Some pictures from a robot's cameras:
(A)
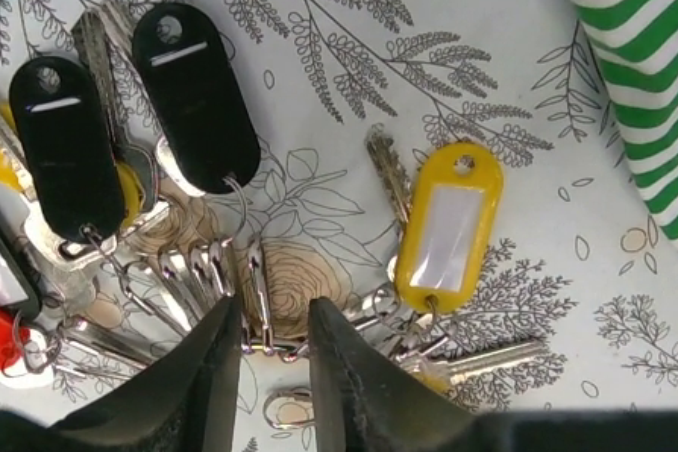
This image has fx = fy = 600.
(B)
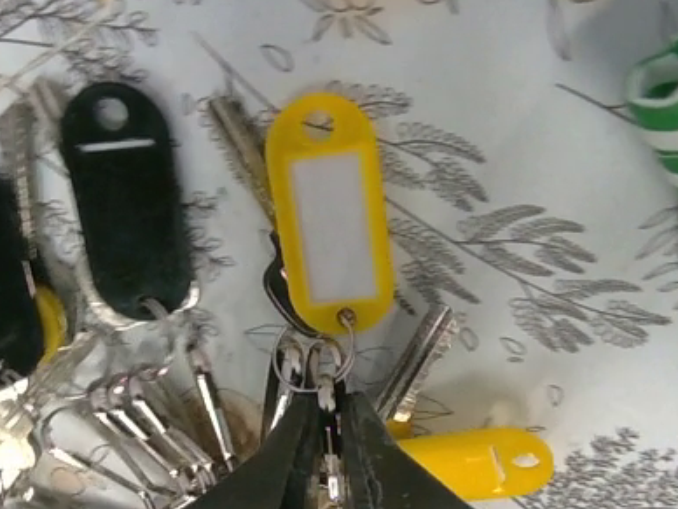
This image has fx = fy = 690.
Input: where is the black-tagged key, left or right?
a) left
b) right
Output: a
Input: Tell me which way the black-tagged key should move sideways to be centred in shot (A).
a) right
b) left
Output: a
